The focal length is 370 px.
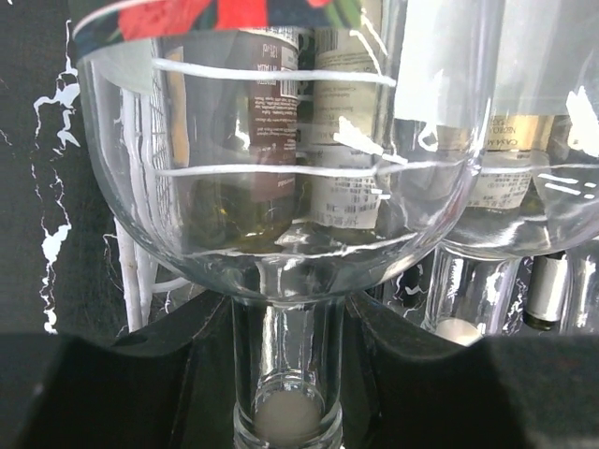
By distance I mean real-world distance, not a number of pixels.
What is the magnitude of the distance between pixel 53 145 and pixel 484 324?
0.852 ft

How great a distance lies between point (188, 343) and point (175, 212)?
0.112 ft

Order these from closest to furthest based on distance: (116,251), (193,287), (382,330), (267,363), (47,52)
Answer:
(382,330), (267,363), (47,52), (116,251), (193,287)

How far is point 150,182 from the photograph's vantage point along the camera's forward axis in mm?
88

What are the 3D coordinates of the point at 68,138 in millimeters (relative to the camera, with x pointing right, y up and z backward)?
(-140, 56, -228)

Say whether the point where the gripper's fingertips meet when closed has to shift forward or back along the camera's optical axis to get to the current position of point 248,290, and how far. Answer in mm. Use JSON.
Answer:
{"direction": "back", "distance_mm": 55}

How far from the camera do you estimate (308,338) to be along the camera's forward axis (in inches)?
4.31

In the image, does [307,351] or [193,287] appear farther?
[193,287]

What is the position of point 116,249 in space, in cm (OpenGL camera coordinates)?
(-12.2, -1.5, -25.2)

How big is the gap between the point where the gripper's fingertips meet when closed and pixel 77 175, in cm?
16.9

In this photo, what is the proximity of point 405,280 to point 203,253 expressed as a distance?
269mm

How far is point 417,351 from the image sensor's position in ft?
0.131

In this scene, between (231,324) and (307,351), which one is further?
(307,351)

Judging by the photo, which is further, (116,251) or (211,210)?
(116,251)

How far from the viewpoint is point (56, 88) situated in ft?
0.719

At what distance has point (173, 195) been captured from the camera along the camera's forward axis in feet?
0.289

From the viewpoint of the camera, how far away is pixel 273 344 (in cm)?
10.8

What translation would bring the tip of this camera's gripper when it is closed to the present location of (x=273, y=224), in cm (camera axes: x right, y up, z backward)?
(-0.3, 1.9, 6.1)

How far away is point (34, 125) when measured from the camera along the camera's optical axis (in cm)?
22.1

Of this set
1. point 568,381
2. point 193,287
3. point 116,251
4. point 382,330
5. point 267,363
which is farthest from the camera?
point 193,287

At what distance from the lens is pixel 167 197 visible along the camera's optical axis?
8.8cm

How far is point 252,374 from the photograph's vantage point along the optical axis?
0.368 feet

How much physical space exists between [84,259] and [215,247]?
201 millimetres

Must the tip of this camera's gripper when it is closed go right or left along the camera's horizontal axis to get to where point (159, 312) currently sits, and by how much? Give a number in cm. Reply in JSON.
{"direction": "left", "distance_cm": 9.7}

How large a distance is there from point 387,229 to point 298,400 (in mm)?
61

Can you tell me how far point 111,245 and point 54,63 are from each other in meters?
0.117

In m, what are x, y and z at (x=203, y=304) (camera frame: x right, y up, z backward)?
(-0.024, -0.020, -0.097)
